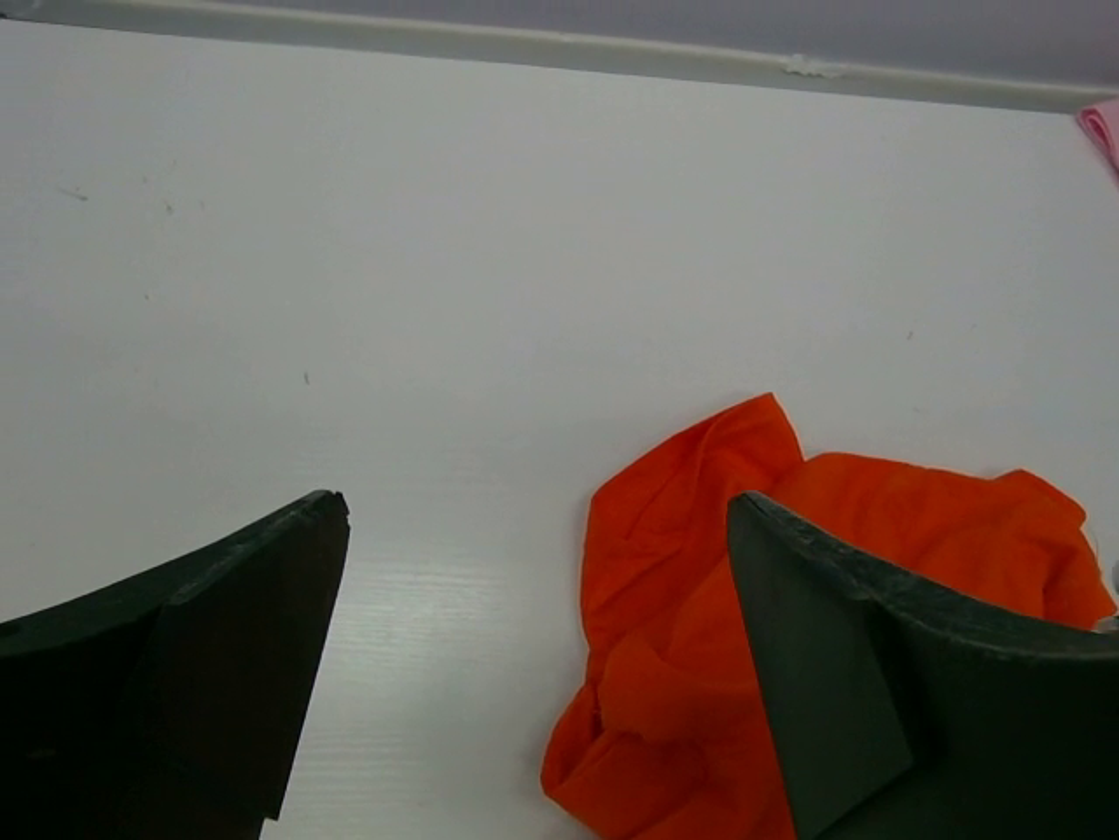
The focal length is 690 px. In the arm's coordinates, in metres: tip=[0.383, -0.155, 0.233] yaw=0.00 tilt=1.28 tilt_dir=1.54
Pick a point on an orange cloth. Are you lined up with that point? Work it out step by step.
Orange cloth: pixel (661, 753)
Going straight down, the gripper lands at: (511, 624)
Gap right in the image ≈ 0.067 m
Gap up in the image ≈ -0.060 m
Image right, in the arm's axes = (cos(yaw), sin(yaw)) = (cos(0.00), sin(0.00)) = (1.000, 0.000)
Image up, in the arm's axes = (-sin(yaw), cos(yaw)) = (0.000, 1.000)
Move = gap right × image right + gap up × image up = 0.067 × (1.000, 0.000) + (-0.060) × (0.000, 1.000) = (0.067, -0.060) m
Goal = tip + move = (0.383, -0.155) + (0.067, -0.060) = (0.450, -0.215) m
Length of the move = √(0.067² + (-0.060)²) = 0.090 m
Lined up (within 0.02 m)? 0.090 ≥ 0.02, so no
